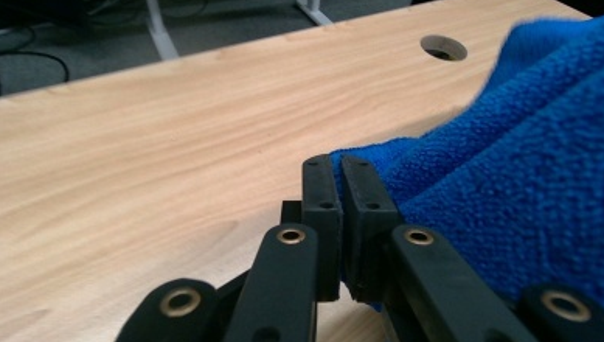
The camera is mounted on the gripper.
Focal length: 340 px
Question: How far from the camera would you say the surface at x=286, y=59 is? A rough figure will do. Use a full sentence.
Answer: The surface at x=286, y=59 sits 31 centimeters from the camera.

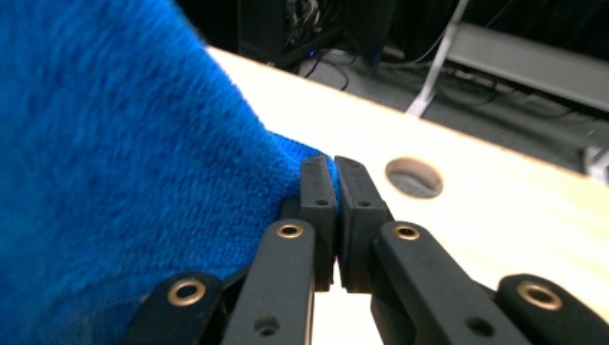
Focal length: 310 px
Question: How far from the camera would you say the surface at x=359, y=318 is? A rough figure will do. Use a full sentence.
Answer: The surface at x=359, y=318 sits 18 centimeters from the camera.

